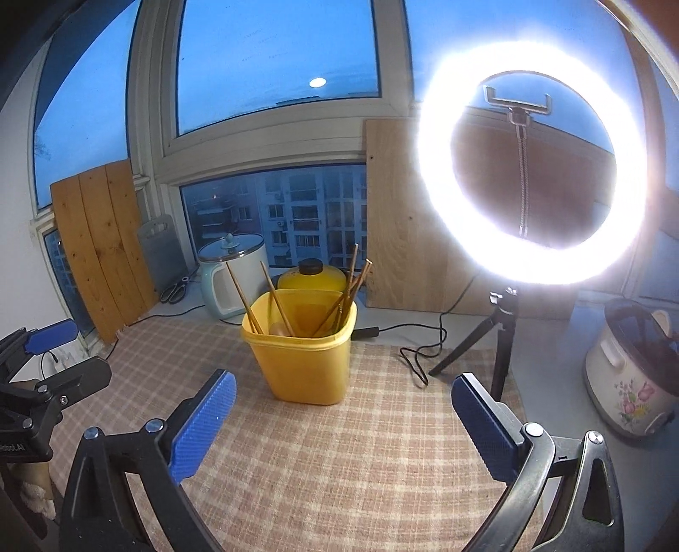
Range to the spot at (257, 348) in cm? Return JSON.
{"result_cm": 31.5}
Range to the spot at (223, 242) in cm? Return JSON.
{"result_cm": 60.4}
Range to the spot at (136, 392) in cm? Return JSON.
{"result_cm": 36.7}
